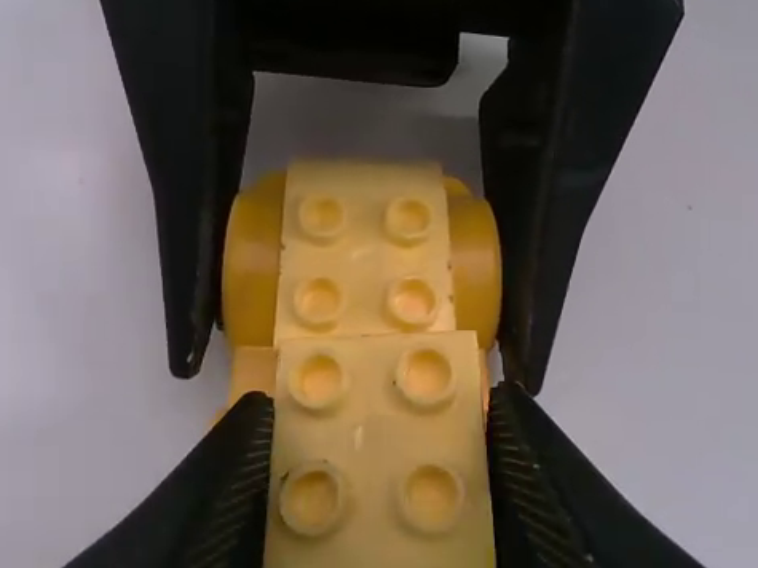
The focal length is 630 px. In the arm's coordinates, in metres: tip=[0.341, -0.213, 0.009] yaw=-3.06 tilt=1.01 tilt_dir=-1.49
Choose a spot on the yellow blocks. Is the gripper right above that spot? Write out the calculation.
Yellow blocks: at (374, 437)
Going straight down, the gripper lands at: (382, 426)
Offset right in the image ≈ -0.001 m
Offset up in the image ≈ -0.001 m
Image right, in the arm's axes = (cos(yaw), sin(yaw)) = (cos(-3.06), sin(-3.06)) = (-0.997, -0.082)
Image up, in the arm's axes = (-sin(yaw), cos(yaw)) = (0.082, -0.997)
Move = offset right × image right + offset up × image up = -0.001 × (-0.997, -0.082) + (-0.001) × (0.082, -0.997) = (0.001, 0.001) m
New position = tip + move = (0.341, -0.213) + (0.001, 0.001) = (0.342, -0.212) m
Distance to move = √(0.001² + 0.001²) = 0.001 m
Lined up (within 0.02 m)? 0.001 < 0.02, so yes
